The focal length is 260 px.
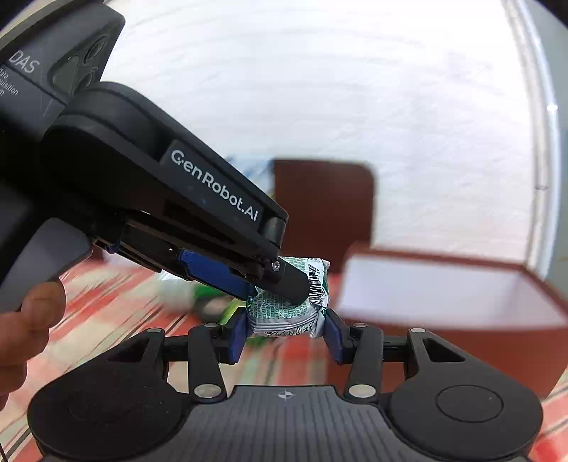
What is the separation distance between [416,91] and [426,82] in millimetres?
37

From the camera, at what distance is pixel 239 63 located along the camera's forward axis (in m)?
0.45

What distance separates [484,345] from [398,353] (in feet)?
0.44

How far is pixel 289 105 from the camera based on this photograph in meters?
0.47

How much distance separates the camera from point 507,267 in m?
0.29

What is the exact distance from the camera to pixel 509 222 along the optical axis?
482 mm

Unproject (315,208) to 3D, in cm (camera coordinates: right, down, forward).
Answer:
(4.7, -7.7, 49.3)

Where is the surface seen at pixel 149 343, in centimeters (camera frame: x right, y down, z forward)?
(-4.7, 3.2, 7.4)

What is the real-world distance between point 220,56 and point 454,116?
1.741 feet

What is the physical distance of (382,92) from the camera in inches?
17.53

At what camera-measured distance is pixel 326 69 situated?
44.4 centimetres

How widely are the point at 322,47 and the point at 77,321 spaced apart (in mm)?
681

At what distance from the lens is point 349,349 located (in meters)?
0.09

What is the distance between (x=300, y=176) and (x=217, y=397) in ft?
1.53

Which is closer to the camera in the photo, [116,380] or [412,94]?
[116,380]

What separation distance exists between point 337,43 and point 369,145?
0.24 metres

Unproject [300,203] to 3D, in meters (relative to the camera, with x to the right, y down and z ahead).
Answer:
(0.019, -0.086, 0.494)

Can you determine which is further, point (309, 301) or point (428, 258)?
point (428, 258)

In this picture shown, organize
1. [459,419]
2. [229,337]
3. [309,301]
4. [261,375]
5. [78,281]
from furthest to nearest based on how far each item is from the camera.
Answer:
1. [78,281]
2. [261,375]
3. [309,301]
4. [229,337]
5. [459,419]

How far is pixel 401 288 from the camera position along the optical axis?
0.972 ft

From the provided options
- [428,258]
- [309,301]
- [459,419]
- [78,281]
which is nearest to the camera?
[459,419]

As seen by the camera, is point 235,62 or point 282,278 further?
point 235,62

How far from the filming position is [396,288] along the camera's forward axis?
29.7cm
